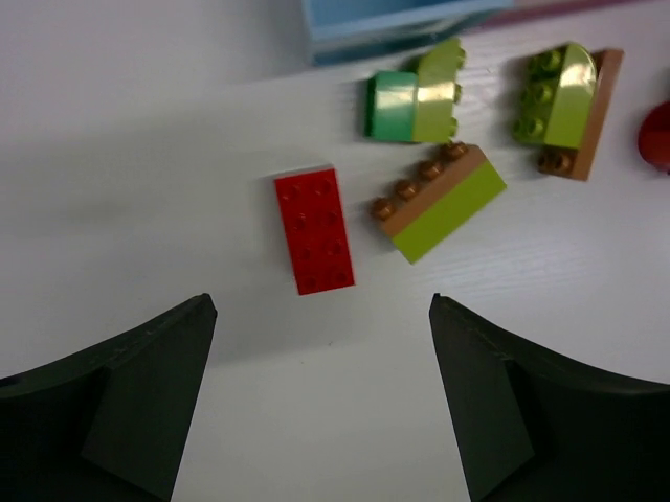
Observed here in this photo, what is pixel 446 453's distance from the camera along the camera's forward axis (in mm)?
295

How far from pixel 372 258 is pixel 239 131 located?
0.105 meters

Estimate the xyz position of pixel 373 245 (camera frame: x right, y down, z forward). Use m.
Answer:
(0.020, -0.004, 0.245)

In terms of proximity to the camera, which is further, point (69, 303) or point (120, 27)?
point (69, 303)

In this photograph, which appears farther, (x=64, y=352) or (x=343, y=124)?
(x=64, y=352)

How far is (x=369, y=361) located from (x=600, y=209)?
17.2cm

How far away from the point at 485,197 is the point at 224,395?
20.1 cm

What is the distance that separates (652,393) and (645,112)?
25.6 centimetres

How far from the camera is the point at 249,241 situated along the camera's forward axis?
23.8cm

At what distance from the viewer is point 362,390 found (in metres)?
0.274

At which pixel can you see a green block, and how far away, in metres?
(565, 105), 0.199 metres

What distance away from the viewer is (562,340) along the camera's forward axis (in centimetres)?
27.4

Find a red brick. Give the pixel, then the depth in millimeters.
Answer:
(315,231), 208 millimeters

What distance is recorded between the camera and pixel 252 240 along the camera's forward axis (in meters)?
0.238

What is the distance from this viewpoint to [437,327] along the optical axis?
0.137 m

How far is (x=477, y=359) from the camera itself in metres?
0.097

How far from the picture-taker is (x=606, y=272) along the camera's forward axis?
26.2cm

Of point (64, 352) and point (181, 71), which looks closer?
point (181, 71)

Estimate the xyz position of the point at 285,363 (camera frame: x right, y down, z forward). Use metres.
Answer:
(-0.034, 0.072, 0.263)
